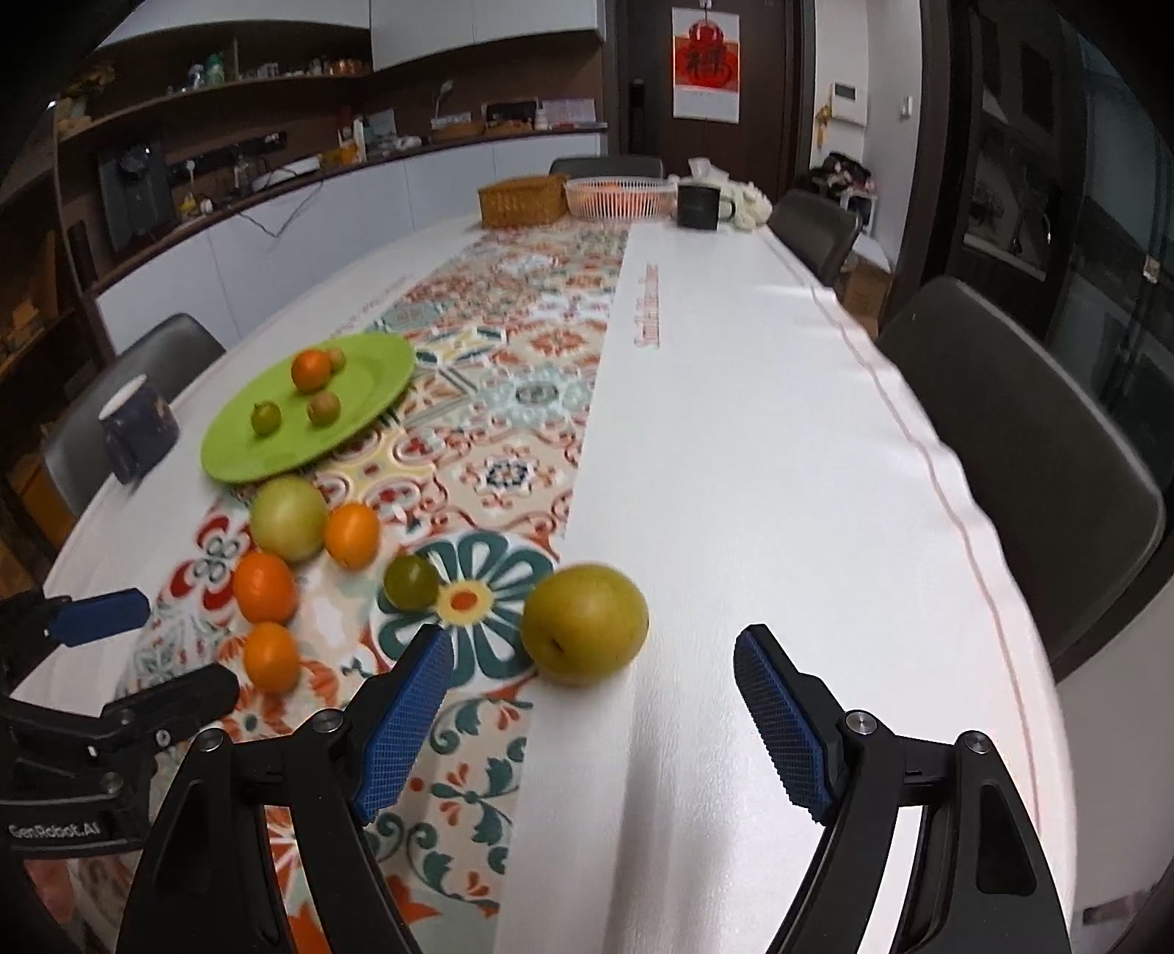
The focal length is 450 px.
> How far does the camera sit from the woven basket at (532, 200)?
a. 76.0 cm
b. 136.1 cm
a
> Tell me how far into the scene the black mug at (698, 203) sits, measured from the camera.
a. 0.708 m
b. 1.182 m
a
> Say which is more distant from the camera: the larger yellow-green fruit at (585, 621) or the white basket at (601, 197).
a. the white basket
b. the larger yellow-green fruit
a
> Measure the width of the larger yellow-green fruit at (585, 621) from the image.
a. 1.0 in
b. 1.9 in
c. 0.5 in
b
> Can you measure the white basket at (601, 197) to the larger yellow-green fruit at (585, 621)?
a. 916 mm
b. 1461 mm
a
